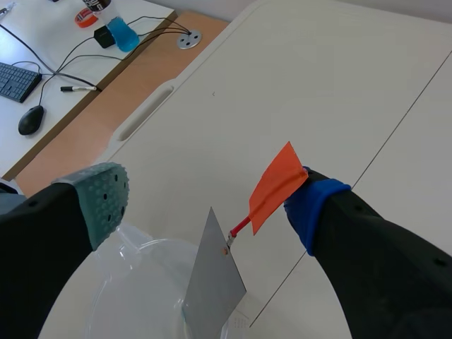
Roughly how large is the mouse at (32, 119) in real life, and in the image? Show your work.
Physical size ≈ 9.7 cm
Edges: (19, 133), (44, 109)
Size in pixels = √((44 - 19)² + (133 - 109)²) = 35 px
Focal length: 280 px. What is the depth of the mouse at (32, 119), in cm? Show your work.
Distance from the camera = focal length · physical size / size in pixels = 280 · 9.7 / 35 = 77.6 cm
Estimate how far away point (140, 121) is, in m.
0.382
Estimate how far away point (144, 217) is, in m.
0.300
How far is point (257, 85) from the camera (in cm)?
34.3
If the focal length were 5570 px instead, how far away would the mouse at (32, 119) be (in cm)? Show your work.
Distance from the camera = focal length · physical size / size in pixels = 5570 · 9.7 / 35 = 1543.7 cm
